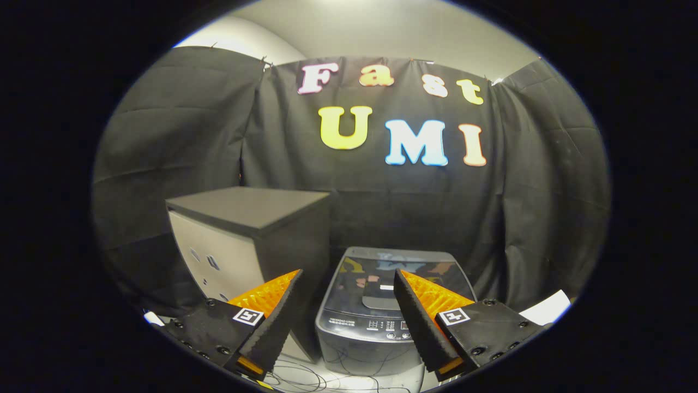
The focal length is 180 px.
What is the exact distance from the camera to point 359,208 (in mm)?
651

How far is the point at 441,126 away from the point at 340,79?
0.509 meters

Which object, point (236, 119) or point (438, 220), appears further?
point (236, 119)

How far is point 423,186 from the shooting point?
1.979ft

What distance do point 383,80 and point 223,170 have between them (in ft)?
2.994

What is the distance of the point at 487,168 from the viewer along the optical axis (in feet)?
1.801

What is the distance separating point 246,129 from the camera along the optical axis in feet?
2.380

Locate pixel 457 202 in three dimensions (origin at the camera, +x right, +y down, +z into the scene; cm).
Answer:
(39.5, 1.7, 58.5)

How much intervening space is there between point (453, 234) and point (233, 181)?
1.062 metres

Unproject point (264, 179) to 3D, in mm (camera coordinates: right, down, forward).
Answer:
(-415, -101, 738)

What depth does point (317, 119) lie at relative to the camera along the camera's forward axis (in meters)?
0.656

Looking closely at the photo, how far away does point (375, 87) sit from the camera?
0.599 metres

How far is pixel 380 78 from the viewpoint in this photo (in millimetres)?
589

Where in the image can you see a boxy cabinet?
(245, 240)

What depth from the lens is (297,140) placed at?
0.659 meters

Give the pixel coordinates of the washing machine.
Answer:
[381, 322]

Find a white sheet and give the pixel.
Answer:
[545, 308]

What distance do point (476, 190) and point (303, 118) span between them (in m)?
0.787

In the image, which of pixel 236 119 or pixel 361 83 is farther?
pixel 236 119
